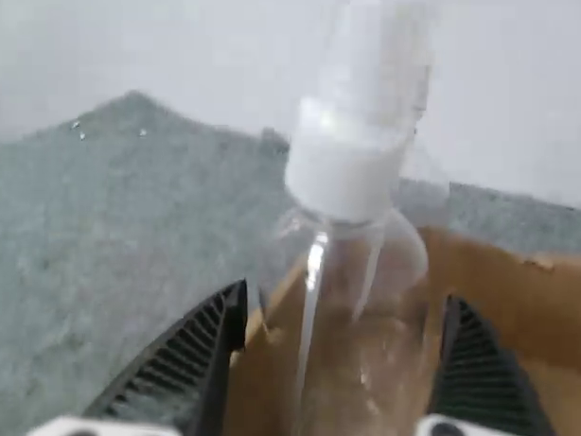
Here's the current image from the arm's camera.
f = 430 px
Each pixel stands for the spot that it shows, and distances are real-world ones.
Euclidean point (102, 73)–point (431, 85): 16.2 in
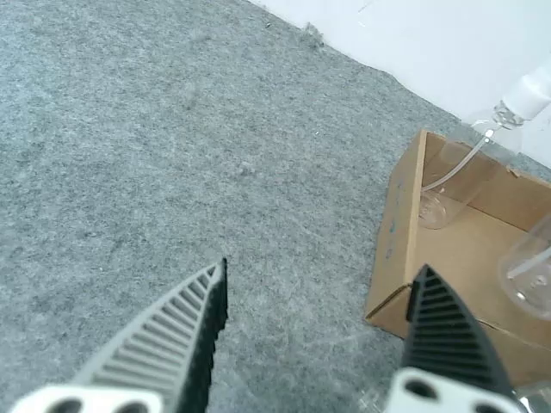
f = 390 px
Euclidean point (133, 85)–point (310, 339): 10.1 in
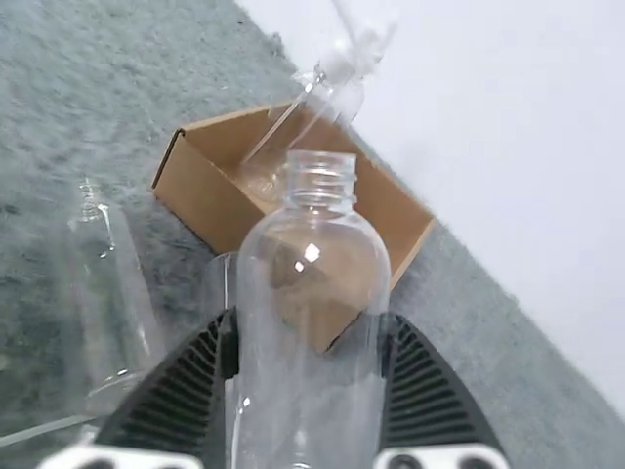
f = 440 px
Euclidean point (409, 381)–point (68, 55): 13.3 in
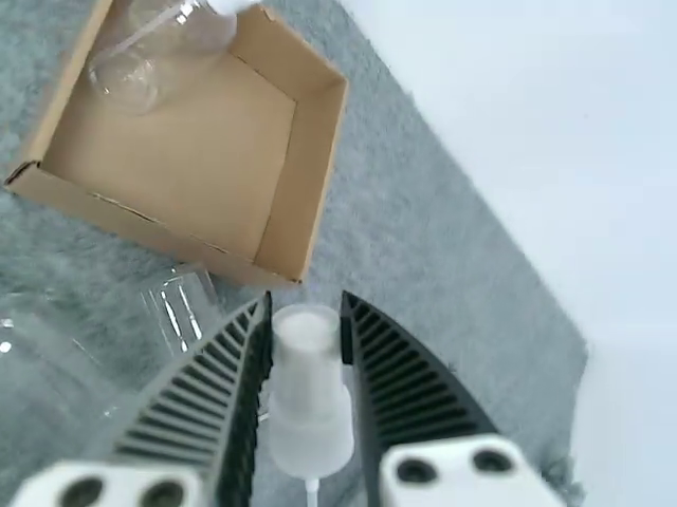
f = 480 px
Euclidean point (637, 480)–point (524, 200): 17.3 in
